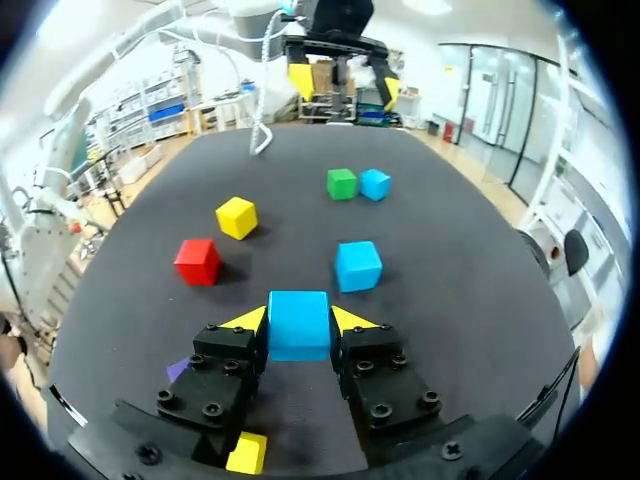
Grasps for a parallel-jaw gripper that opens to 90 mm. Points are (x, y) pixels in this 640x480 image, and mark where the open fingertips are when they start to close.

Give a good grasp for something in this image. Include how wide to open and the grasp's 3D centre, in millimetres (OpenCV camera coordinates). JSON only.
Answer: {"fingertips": [[171, 288], [234, 250]], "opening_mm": 73, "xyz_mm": [-96, 34, 179]}

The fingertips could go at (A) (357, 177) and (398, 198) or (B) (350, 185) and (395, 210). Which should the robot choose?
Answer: A

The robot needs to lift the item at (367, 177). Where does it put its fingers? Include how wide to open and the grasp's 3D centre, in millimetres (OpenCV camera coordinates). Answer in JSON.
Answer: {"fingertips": [[352, 179], [395, 201]], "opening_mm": 74, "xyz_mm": [94, -60, 283]}

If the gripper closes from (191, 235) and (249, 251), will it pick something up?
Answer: No

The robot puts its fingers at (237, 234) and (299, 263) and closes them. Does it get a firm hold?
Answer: No

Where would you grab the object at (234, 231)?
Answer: [[211, 218], [262, 237]]

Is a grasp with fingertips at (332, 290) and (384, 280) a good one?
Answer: Yes

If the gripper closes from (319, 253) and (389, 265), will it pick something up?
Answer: Yes

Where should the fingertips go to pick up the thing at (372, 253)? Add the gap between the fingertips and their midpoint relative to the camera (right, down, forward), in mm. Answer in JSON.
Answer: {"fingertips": [[341, 242], [370, 310]], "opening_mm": 76, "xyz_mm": [42, 35, 178]}

